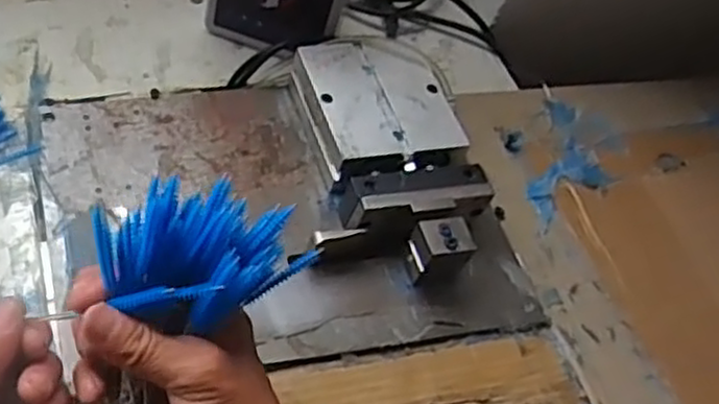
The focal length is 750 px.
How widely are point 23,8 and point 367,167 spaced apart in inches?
12.81

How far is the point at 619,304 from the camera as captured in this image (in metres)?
0.574

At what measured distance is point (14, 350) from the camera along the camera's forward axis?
33.9cm

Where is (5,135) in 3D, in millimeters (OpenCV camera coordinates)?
(-257, -49, 506)

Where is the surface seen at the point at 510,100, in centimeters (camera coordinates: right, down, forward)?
(11.6, -8.3, 65.4)

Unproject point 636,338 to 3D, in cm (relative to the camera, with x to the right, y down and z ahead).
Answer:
(17.6, 9.1, 55.5)

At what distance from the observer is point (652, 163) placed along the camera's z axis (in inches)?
26.57

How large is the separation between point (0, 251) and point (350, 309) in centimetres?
23.3

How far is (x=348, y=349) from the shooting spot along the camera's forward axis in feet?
1.570

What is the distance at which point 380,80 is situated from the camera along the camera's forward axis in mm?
574

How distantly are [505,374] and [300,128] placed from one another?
22.4 centimetres

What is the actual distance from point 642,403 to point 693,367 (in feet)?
0.213

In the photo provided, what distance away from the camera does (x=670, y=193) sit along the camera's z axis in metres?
0.649

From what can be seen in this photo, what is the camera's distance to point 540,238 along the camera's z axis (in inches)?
23.00

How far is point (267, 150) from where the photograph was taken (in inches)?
21.87

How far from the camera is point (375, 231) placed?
511 mm
